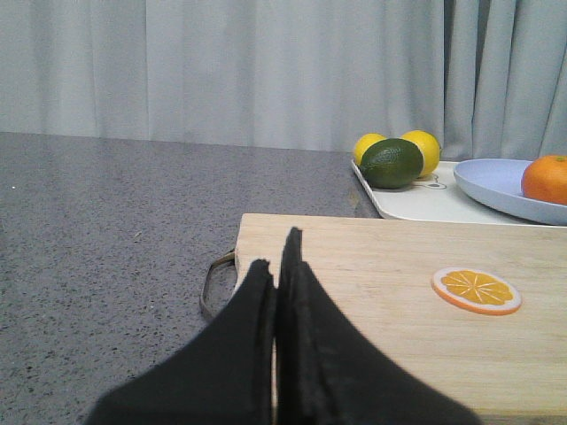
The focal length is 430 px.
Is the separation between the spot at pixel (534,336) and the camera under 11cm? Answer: No.
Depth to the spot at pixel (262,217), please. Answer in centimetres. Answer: About 41.5cm.
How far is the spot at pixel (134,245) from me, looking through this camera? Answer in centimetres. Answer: About 37.7cm.
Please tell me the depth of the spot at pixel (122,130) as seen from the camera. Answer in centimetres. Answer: About 75.8cm.
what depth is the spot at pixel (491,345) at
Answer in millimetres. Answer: About 251mm.
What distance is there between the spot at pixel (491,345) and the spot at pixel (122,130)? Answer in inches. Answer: About 26.5in.
